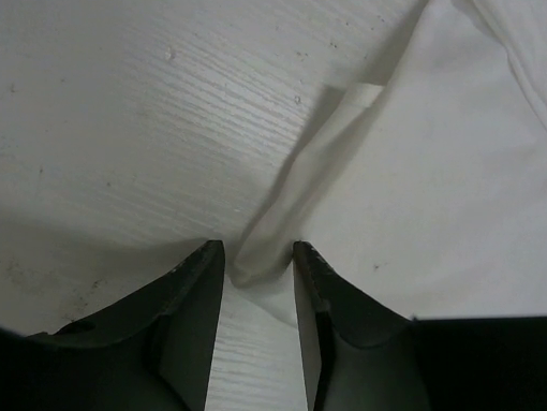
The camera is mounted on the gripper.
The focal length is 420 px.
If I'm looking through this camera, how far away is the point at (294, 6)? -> 15.1 centimeters
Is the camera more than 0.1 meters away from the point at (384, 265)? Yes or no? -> Yes
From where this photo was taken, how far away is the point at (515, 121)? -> 21.6 centimeters
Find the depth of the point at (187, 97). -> 14.0 centimeters
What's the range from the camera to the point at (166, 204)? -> 14.3 centimeters
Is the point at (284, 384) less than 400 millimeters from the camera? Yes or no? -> Yes
